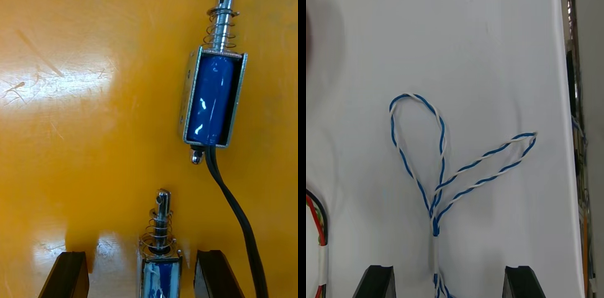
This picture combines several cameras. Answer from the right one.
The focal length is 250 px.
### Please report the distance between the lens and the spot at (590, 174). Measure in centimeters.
~11.8 centimeters

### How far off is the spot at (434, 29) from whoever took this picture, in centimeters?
~10.8 centimeters

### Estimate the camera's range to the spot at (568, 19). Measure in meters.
~0.107 meters

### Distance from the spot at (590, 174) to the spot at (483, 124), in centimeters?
~5.7 centimeters

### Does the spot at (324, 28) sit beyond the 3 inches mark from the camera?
yes

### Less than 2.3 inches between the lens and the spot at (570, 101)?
no

